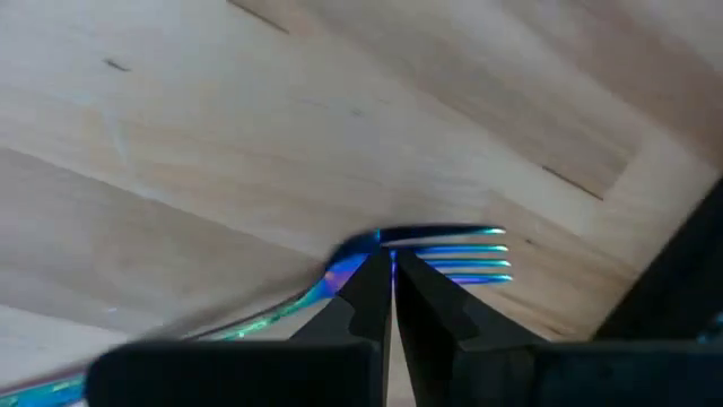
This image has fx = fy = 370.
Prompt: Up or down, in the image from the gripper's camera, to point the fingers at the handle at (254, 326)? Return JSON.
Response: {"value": "down"}

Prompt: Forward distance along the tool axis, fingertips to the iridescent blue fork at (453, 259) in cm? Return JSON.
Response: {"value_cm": 1.6}

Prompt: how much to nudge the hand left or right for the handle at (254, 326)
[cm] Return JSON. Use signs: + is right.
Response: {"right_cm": -4.5}

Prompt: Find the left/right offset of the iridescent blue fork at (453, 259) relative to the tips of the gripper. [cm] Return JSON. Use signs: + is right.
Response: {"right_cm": 2.2}

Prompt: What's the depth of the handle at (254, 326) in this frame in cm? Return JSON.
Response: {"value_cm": 11.9}

